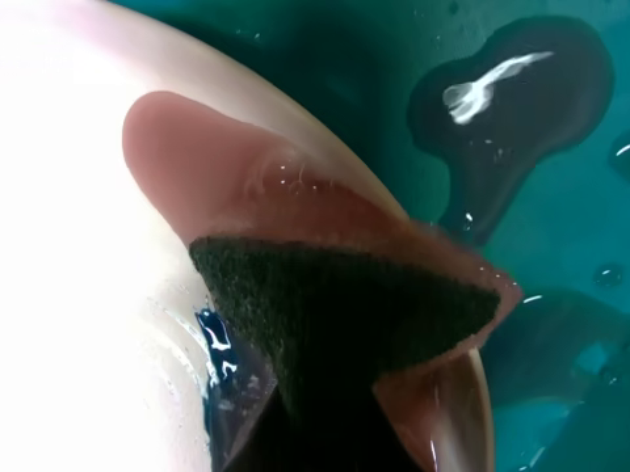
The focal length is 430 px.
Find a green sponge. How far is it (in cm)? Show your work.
Pixel: (349, 315)
Edges: (316, 442), (348, 252)
Apparent size = sqrt((348 - 316)^2 + (442 - 252)^2) = 193 px
Physical size: about 2.9 cm
Distance from the camera = focal length * physical size / apparent size = 430 * 2.9 / 193 = 6.5 cm
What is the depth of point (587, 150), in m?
0.082
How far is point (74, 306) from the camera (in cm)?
9.9
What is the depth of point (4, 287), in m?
0.097
